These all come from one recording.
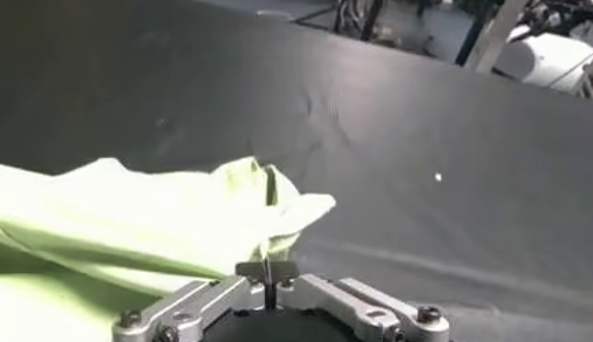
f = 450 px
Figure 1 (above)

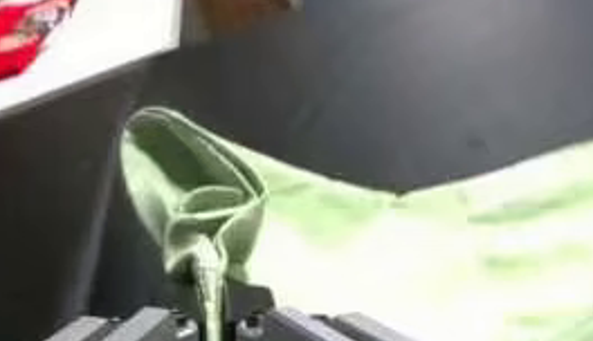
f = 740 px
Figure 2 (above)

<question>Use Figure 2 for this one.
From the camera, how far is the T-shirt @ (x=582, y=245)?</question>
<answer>30.8 centimeters.</answer>
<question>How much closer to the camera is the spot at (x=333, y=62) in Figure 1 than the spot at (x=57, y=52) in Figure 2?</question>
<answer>24.1 centimeters.</answer>
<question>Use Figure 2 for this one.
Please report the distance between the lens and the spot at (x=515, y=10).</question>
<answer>49.6 centimeters.</answer>
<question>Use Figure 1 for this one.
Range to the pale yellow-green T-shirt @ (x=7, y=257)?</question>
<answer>23.5 centimeters.</answer>
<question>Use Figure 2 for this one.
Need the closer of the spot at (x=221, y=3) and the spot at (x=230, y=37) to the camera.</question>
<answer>The spot at (x=230, y=37).</answer>
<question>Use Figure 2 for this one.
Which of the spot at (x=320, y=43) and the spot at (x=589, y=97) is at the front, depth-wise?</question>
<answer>The spot at (x=589, y=97).</answer>
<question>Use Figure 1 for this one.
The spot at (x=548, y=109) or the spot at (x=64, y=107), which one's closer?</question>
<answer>The spot at (x=64, y=107).</answer>
